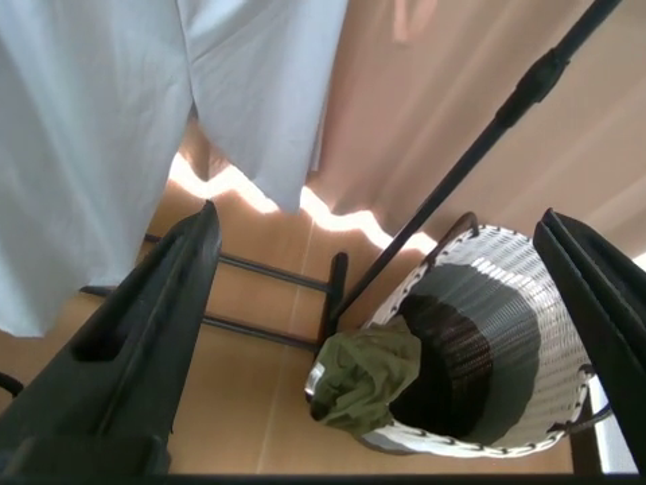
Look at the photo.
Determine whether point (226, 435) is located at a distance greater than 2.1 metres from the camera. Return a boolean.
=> false
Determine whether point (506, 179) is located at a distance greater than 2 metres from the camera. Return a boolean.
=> false
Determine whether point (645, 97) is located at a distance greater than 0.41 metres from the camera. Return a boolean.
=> true
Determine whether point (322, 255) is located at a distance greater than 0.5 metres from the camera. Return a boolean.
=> true
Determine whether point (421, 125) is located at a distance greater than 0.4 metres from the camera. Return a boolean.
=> true
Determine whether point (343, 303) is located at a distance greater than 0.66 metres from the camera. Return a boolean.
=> true
